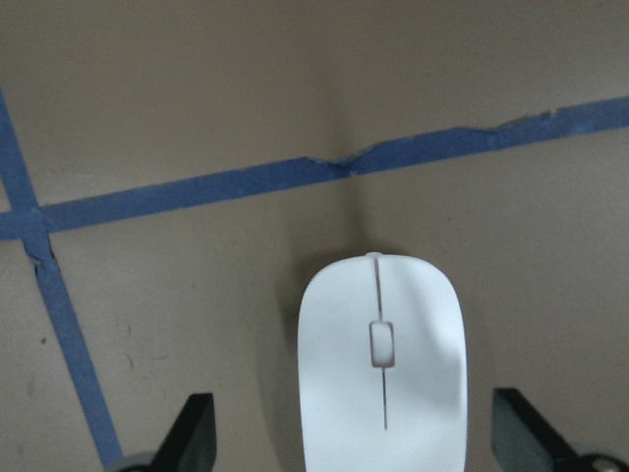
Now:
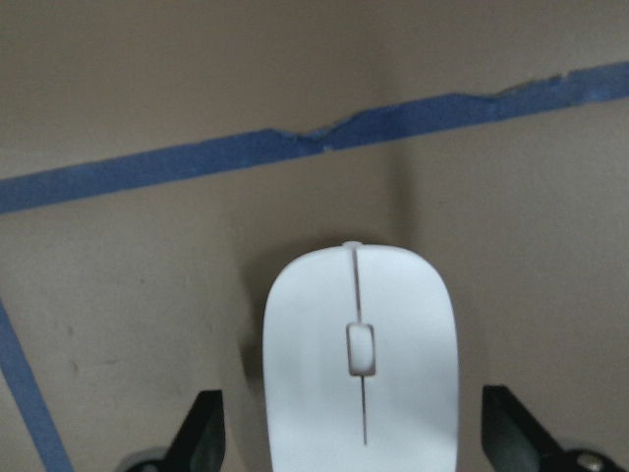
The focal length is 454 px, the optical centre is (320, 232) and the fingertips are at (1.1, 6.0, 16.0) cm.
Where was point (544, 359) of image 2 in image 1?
[544, 358]
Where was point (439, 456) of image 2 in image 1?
[450, 442]
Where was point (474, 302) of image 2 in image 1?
[479, 305]
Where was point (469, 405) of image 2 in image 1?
[477, 400]
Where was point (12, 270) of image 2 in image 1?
[82, 277]
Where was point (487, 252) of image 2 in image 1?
[491, 261]
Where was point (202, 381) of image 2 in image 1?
[241, 374]
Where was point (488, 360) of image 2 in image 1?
[493, 358]
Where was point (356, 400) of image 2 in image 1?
[378, 388]
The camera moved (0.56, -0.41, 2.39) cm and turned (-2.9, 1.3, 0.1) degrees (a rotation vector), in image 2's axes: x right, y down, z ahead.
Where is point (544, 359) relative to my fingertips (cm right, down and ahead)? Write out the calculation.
In image 1: (544, 358)
Lens distortion: small
With the camera's turn undone = (544, 358) rotated by (2.9, -1.3, -0.1) degrees = (529, 332)
Shift in y = 332 - 359 = -27 px
Pixels from centre = 332 - 232 = 100 px
Depth = (focal length * move down - pixels from centre * move ahead) / shift = (454 * (-0.41) - 100 * 2.39) / (-27) = (-186.14 - 239) / (-27) = -425.14 / (-27) = 15.7 cm
Right of the camera = (x - centre x) * depth / focal length = (544 - 320) * 15.7 / 454 = 7.7 cm
Down from the camera = (y - centre y) * depth / focal length = (359 - 232) * 15.7 / 454 = 4.4 cm
Offset = (right, down, depth) - fingertips = (7.7, 4.4, 15.7) - (1.1, 6.0, 16.0) = (6.6, -1.6, -0.3) cm
Is that point where the fingertips would close? no
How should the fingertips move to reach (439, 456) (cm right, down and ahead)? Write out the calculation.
In image 1: (450, 442)
Lens distortion: small
With the camera's turn undone = (450, 442) rotated by (2.9, -1.3, -0.1) degrees = (437, 413)
Shift in y = 413 - 456 = -43 px
Pixels from centre = 413 - 232 = 181 px
Depth = (focal length * move down - pixels from centre * move ahead) / shift = (454 * (-0.41) - 181 * 2.39) / (-43) = (-186.14 - 432.59) / (-43) = -618.73 / (-43) = 14.4 cm
Right of the camera = (x - centre x) * depth / focal length = (439 - 320) * 14.4 / 454 = 3.8 cm
Down from the camera = (y - centre y) * depth / focal length = (456 - 232) * 14.4 / 454 = 7.1 cm
Offset = (right, down, depth) - fingertips = (3.8, 7.1, 14.4) - (1.1, 6.0, 16.0) = (2.7, 1.1, -1.6) cm
Is that point where the fingertips would close? maybe
